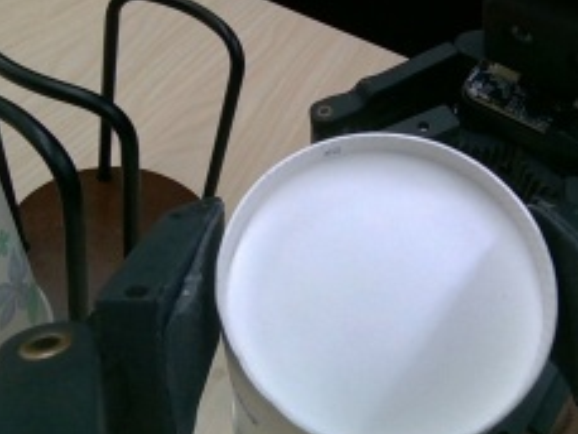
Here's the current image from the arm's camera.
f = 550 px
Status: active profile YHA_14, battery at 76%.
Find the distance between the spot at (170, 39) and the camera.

The spot at (170, 39) lies at roughly 465 mm from the camera.

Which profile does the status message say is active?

The active profile is YHA_14.

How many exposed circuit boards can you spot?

Just one

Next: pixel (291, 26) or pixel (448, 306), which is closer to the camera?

Looking at pixel (291, 26) and pixel (448, 306), the camera sits closer to pixel (448, 306).

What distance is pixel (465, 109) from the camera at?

Along the camera's viewing axis, pixel (465, 109) is 169 mm out.

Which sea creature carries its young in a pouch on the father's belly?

The seahorse

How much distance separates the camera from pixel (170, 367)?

In this image, the depth of pixel (170, 367) is roughly 73 mm.

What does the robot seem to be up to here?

Gripping a white cup or tub

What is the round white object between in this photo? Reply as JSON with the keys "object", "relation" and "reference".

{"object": "round white object", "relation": "between", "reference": "dark gripper jaws"}

